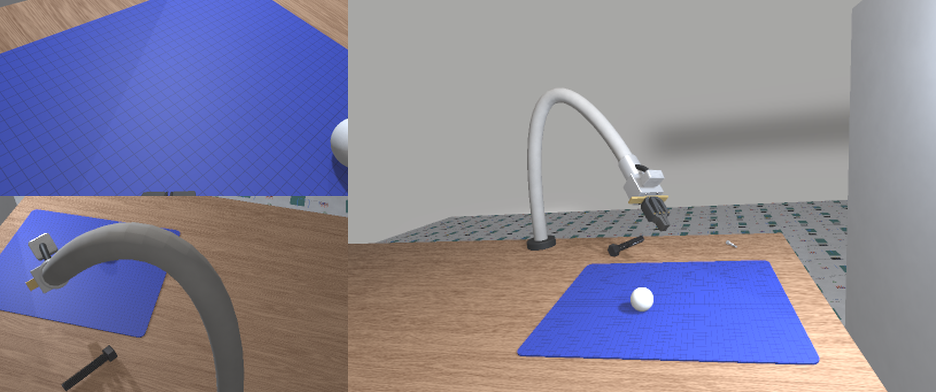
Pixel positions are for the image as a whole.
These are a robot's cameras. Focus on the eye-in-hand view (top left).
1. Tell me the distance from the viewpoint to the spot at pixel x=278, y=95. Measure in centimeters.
28.5 cm
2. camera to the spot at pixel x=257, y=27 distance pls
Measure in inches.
13.9 in
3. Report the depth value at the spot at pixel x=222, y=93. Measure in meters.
0.280 m
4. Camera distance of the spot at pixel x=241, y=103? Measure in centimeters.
27.5 cm
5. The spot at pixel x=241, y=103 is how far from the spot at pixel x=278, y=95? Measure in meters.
0.040 m
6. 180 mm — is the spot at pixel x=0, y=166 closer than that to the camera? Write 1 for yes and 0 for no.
0
